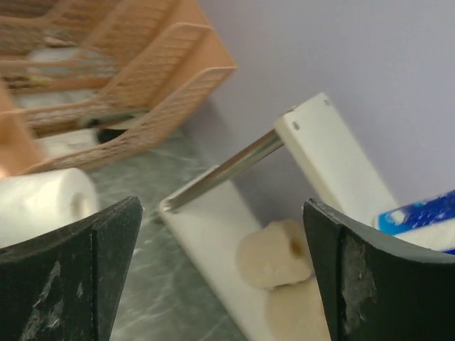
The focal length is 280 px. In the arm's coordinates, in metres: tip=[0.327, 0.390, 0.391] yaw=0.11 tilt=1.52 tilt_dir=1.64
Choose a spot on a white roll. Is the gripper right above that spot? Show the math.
White roll: pixel (41, 202)
Where the gripper would land: (66, 302)
Offset right in the image ≈ -0.080 m
Offset up in the image ≈ 0.076 m
Image right, in the arm's axes = (cos(yaw), sin(yaw)) = (cos(0.11), sin(0.11)) = (0.994, 0.110)
Image up, in the arm's axes = (-sin(yaw), cos(yaw)) = (-0.110, 0.994)
Move = offset right × image right + offset up × image up = -0.080 × (0.994, 0.110) + 0.076 × (-0.110, 0.994) = (-0.088, 0.067) m
New position = tip + move = (0.327, 0.390) + (-0.088, 0.067) = (0.239, 0.457) m
Distance to move = √((-0.088)² + 0.067²) = 0.111 m
Lined up (within 0.02 m)? 0.111 ≥ 0.02, so no
